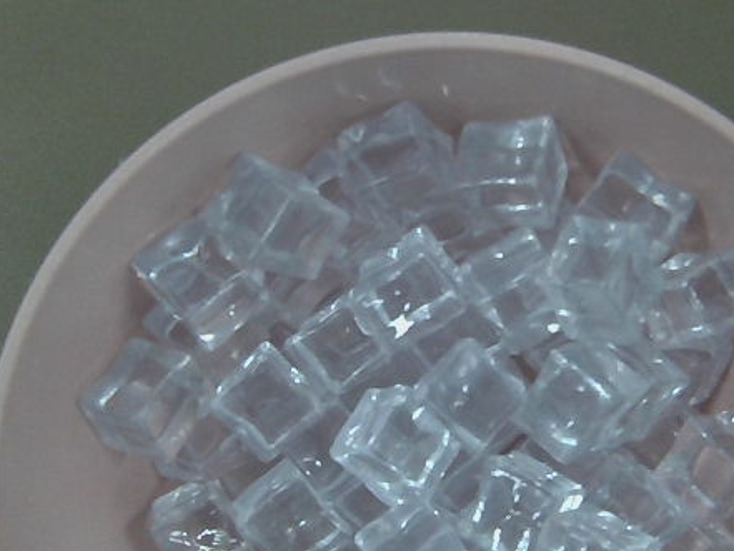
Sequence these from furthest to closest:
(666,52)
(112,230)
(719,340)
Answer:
1. (666,52)
2. (719,340)
3. (112,230)

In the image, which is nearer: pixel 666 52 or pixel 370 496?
pixel 370 496

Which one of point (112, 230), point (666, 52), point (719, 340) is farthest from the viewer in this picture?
point (666, 52)

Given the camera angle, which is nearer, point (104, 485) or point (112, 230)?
point (112, 230)

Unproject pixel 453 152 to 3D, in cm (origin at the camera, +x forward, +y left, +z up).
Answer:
(19.7, -2.2, 3.1)

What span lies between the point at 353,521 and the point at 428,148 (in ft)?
0.32

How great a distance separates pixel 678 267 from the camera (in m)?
0.19

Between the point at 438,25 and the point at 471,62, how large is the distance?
0.334 feet

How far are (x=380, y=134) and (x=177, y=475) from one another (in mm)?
106

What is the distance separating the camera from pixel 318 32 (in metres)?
0.27

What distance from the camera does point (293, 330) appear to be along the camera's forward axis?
20.4cm

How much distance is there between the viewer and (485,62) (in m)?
0.17

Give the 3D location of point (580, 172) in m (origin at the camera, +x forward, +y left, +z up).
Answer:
(0.196, -0.054, 0.026)

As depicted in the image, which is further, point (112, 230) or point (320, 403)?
point (320, 403)

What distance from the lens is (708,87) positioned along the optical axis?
0.26 m

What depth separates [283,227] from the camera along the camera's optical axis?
7.42 inches

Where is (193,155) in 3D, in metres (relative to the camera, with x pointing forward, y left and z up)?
(0.176, 0.038, 0.026)

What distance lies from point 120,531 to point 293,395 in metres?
0.06

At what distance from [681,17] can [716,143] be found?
0.12 metres

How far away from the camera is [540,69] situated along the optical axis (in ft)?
0.56

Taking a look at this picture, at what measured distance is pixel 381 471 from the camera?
19.4 cm

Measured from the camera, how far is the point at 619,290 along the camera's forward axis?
0.602 ft

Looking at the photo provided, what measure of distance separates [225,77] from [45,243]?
0.267 ft
